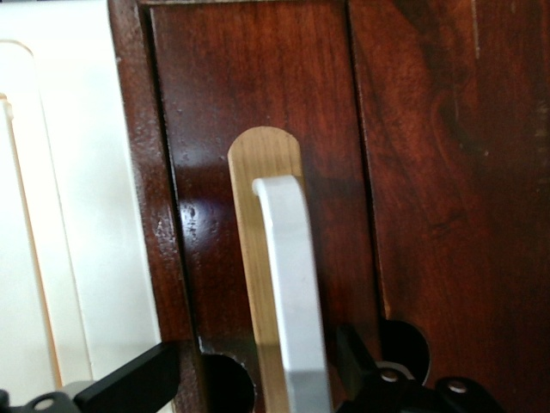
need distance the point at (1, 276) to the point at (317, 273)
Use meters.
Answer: 0.124
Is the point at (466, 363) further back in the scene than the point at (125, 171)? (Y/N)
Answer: Y
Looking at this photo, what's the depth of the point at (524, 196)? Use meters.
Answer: 0.157
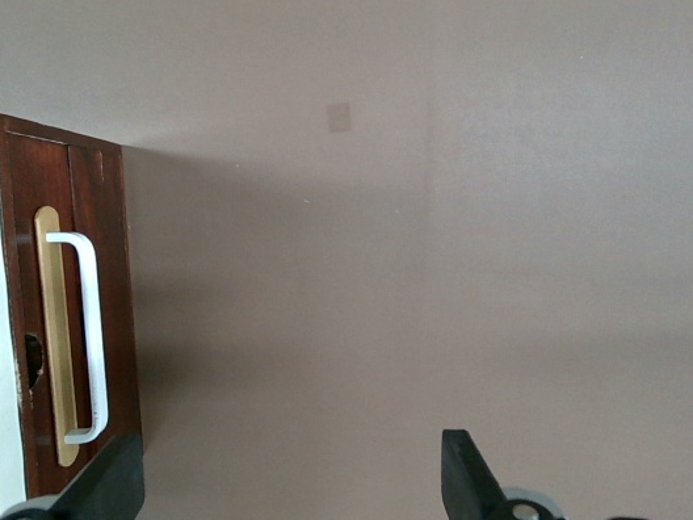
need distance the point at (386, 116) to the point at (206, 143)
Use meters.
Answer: 0.193
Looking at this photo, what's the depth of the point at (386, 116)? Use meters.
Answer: 0.538
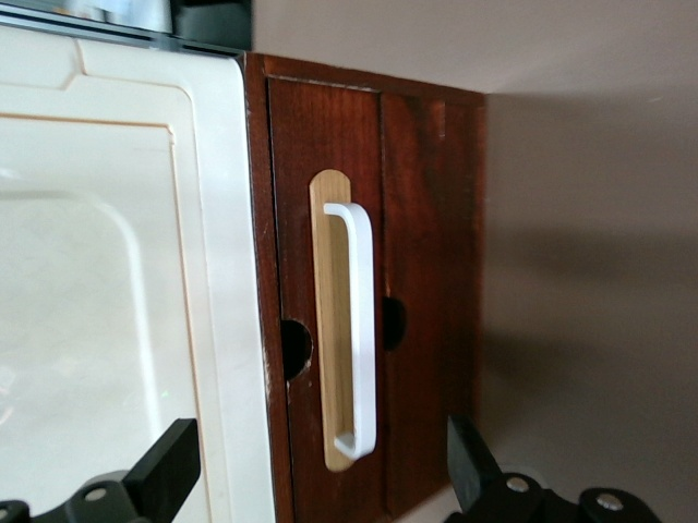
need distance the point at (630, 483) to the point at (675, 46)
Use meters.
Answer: 0.285
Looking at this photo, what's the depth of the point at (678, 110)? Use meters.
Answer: 0.246
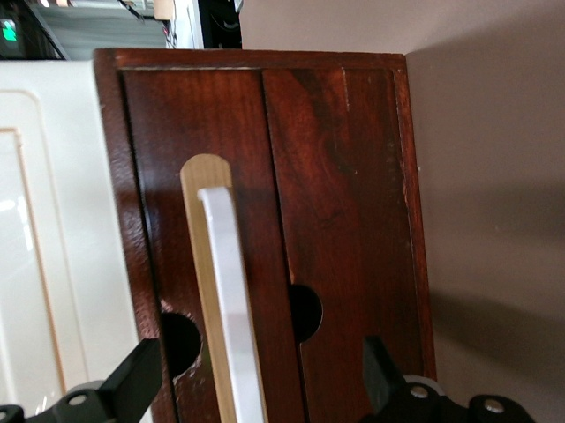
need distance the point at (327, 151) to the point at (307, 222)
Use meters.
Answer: 0.050
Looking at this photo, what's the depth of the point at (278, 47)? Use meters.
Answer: 0.477
